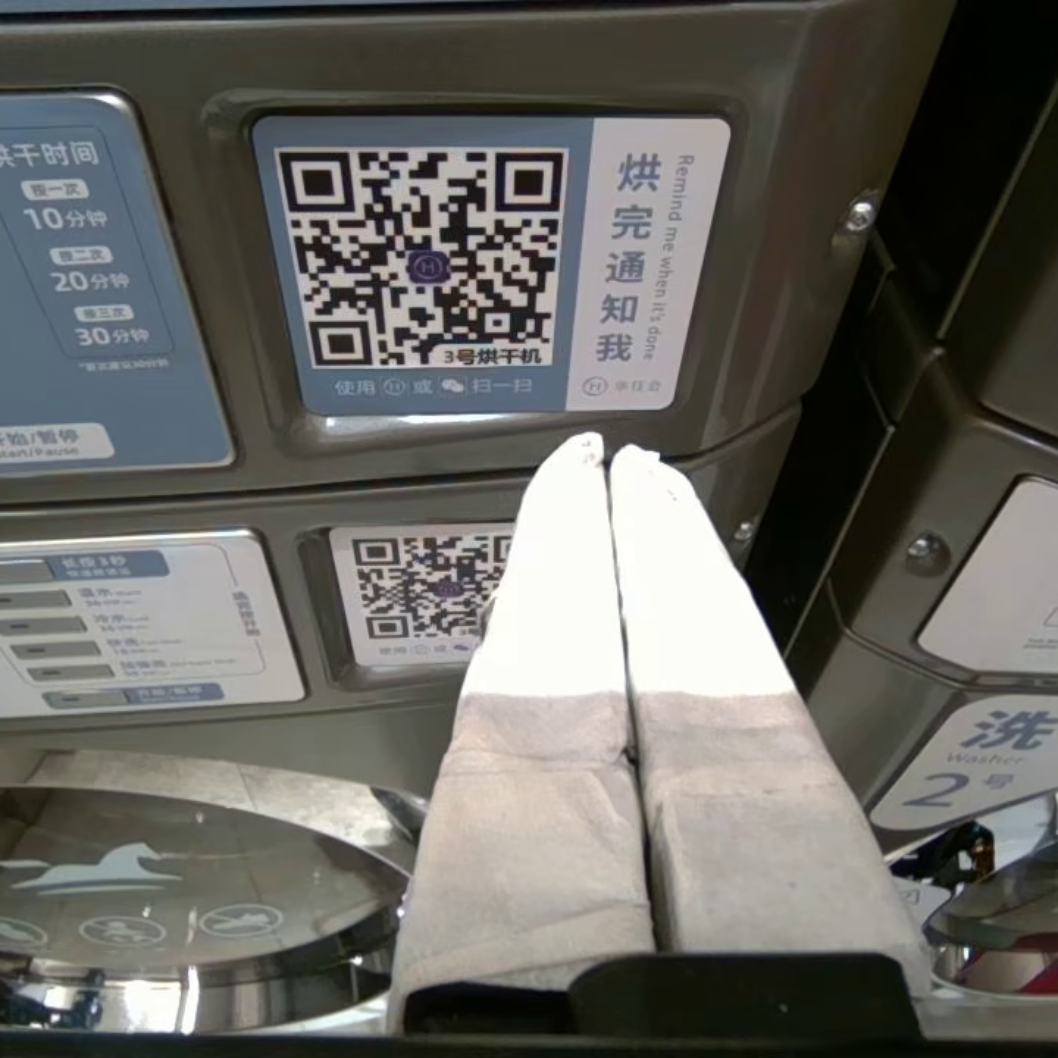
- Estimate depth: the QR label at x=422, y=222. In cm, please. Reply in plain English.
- The QR label at x=422, y=222 lies at roughly 22.4 centimeters from the camera.
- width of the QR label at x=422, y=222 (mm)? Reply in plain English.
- The real-world width of the QR label at x=422, y=222 is close to 65 millimeters.
